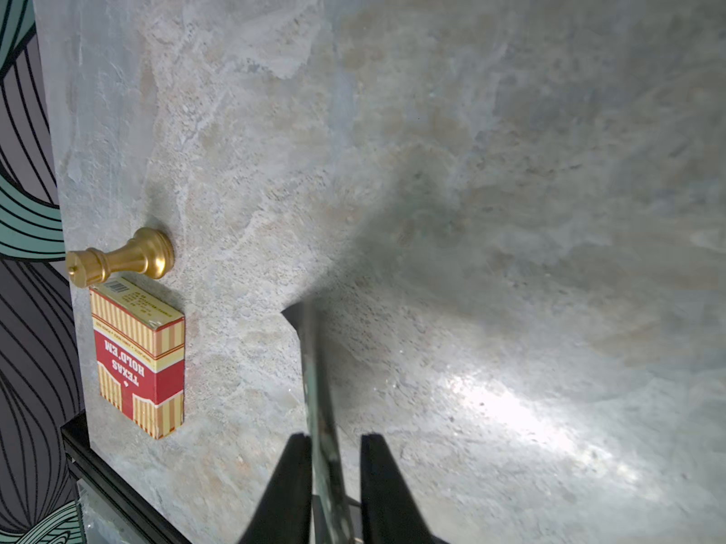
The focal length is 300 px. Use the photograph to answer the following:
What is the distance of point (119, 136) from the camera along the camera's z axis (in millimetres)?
168

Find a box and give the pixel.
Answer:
(138, 358)

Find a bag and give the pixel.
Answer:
(315,377)

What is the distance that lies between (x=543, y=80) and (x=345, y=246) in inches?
3.27

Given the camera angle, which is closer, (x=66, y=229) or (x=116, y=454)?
(x=66, y=229)

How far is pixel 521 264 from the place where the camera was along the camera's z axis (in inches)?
4.36

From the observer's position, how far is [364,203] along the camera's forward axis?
126 mm

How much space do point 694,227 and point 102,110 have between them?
26.8 cm

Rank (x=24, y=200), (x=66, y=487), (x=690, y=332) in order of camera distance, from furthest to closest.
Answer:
(x=66, y=487) > (x=24, y=200) > (x=690, y=332)

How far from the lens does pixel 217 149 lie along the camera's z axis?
14.6 centimetres

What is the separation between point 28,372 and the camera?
0.870 ft

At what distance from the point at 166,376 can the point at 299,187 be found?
15.0 cm

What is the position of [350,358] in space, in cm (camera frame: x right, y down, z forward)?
(-0.7, 3.9, 14.7)

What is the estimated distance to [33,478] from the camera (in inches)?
11.91

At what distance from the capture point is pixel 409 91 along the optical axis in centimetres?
11.0

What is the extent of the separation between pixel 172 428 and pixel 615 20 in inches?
11.46

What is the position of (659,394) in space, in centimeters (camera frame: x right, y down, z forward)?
(9.4, 3.7, 10.6)

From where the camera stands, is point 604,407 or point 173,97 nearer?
point 604,407

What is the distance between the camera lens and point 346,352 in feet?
0.483
